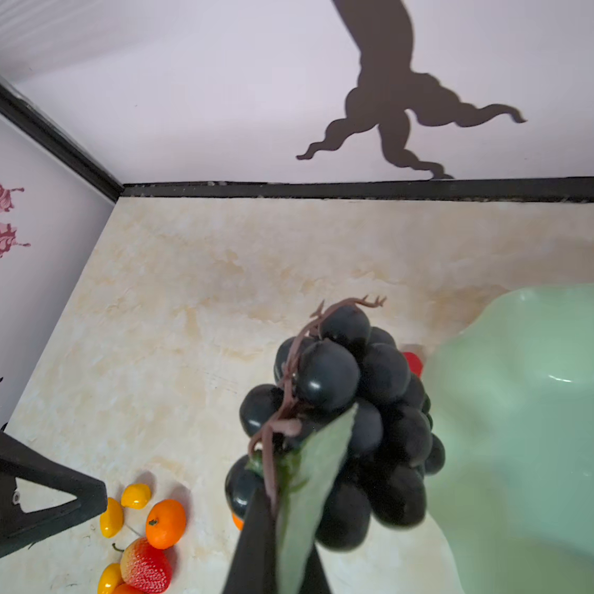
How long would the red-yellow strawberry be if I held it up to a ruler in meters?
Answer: 0.056m.
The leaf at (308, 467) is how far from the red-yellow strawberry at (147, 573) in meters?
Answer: 0.378m.
